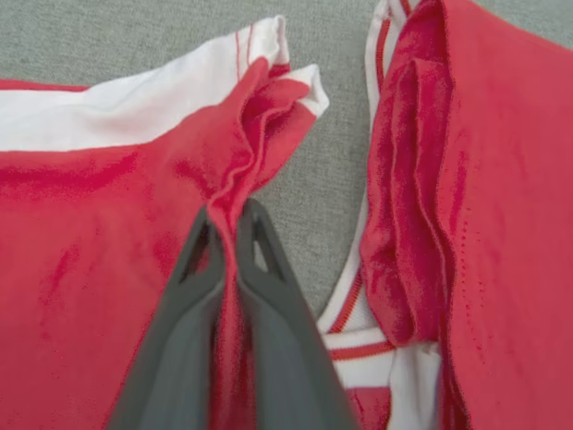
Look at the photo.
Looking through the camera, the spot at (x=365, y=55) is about 19.7 cm away.
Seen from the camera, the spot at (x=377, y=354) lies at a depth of 14.5 cm.
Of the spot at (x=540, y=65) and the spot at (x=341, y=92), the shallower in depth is the spot at (x=540, y=65).
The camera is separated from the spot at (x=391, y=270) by 15.4 cm.
